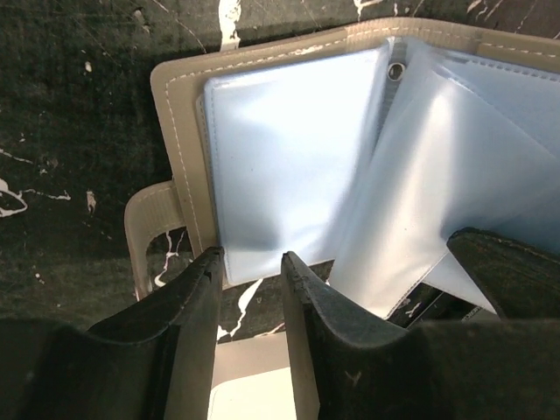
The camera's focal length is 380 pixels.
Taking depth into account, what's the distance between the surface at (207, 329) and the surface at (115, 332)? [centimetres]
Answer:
Taking depth into account, the surface at (207, 329) and the surface at (115, 332) are 4.5 centimetres apart.
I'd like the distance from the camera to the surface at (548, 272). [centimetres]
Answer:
The surface at (548, 272) has a depth from the camera of 11.6 centimetres.
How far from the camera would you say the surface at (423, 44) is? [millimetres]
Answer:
The camera sees the surface at (423, 44) at a depth of 120 millimetres.
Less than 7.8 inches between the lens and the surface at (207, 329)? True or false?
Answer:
true
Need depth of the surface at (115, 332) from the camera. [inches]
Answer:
The depth of the surface at (115, 332) is 2.7 inches.
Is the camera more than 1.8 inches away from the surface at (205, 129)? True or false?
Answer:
true
